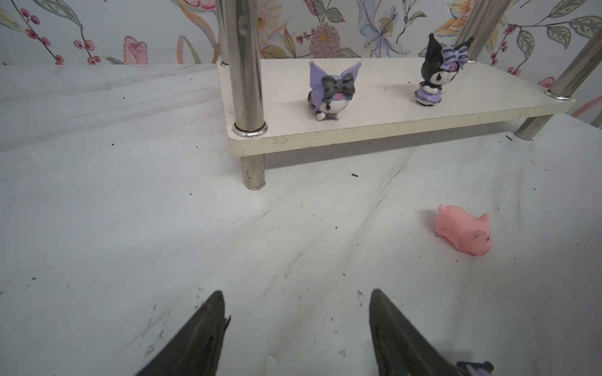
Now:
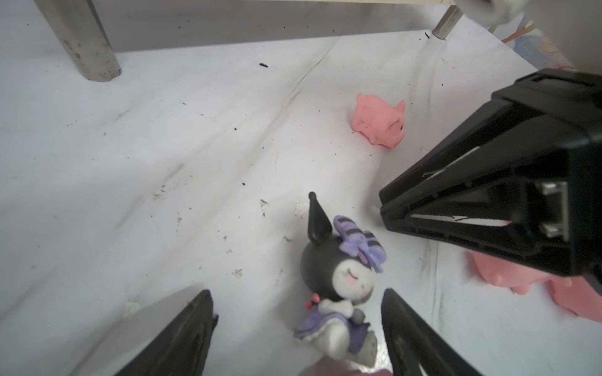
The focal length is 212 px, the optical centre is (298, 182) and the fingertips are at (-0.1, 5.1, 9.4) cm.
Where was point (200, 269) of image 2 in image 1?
[315, 342]
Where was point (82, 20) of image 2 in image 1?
[258, 159]
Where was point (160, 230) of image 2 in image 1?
[288, 303]
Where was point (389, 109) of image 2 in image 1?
[473, 220]
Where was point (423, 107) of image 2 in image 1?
[512, 213]
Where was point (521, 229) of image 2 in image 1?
out of view
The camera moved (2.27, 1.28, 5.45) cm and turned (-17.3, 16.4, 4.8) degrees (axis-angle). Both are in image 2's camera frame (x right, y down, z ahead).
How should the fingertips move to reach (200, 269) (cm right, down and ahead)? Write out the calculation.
In image 1: (315, 342)
Lens distortion: small
Without the rotation = (315, 342) rotated by (17.3, -16.4, -4.8) degrees = (264, 260)
Disparity in x = 264 − 200 = 64 px
Pixels from centre = 264 − 298 = -34 px
Depth = (focal length × move right − pixels from centre × move ahead) ÷ disparity = (212 × 2.27 − (-34) × 5.45) ÷ 64 = (481.24 − (-185.3)) ÷ 64 = 666.54 ÷ 64 = 10.4 cm
Right of the camera ≈ -4.8 cm
Down from the camera ≈ 4.0 cm
Offset = (right, down, depth) − fingertips = (-4.8, 4.0, 10.4) − (-0.1, 5.1, 9.4) = (-4.7, -1.1, 1.0) cm
Between the fingers? maybe
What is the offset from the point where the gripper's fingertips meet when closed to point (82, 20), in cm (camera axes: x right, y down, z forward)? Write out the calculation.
In image 1: (258, 159)
Lens distortion: small
Without the rotation = (258, 159) rotated by (17.3, -16.4, -4.8) degrees = (177, 90)
Disparity in x = 177 − 82 = 95 px
Pixels from centre = 177 − 298 = -121 px
Depth = (focal length × move right − pixels from centre × move ahead) ÷ disparity = (212 × 2.27 − (-121) × 5.45) ÷ 95 = (481.24 − (-659.45)) ÷ 95 = 1140.69 ÷ 95 = 12.0 cm
Right of the camera ≈ -12.3 cm
Down from the camera ≈ -8.6 cm
Offset = (right, down, depth) − fingertips = (-12.3, -8.6, 12.0) − (-0.1, 5.1, 9.4) = (-12.2, -13.7, 2.6) cm
Between the fingers? no
